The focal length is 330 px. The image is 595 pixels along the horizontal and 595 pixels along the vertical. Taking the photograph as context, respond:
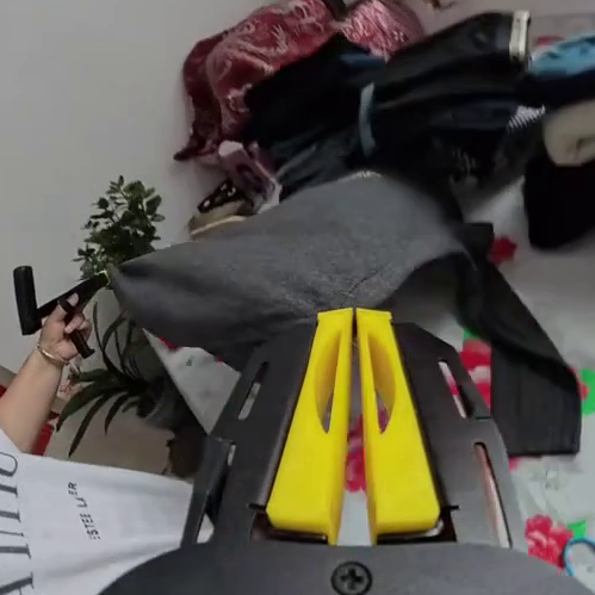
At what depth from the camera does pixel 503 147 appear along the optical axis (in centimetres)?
56.5

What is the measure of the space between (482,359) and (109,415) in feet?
5.21

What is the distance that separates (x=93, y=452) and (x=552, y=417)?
1.91m

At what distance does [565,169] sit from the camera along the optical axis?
1.298 feet

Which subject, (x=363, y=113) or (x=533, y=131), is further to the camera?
(x=363, y=113)

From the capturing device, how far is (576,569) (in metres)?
0.19

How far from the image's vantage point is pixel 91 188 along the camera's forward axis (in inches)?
50.59

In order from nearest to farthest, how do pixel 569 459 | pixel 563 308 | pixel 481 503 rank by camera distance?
pixel 481 503, pixel 569 459, pixel 563 308

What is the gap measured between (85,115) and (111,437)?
150.8 centimetres

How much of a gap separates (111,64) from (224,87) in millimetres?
569

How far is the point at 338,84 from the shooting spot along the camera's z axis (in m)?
0.68

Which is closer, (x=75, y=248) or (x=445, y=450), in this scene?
(x=445, y=450)

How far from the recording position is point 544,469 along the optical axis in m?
0.28

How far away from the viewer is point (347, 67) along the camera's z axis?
0.66m

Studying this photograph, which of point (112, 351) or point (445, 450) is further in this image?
point (112, 351)

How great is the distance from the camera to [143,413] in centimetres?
144.5

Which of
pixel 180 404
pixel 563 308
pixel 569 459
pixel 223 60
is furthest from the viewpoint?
pixel 180 404

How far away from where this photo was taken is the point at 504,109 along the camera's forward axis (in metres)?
0.41

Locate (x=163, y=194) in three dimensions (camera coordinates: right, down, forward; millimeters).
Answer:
(-619, -470, 1459)

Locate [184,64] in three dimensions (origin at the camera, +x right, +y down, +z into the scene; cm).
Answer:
(-56.2, -109.3, 134.7)

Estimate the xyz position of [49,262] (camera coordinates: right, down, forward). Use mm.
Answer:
(-1083, -163, 1255)

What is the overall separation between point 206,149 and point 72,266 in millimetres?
783

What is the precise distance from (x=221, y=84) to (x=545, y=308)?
1359 mm
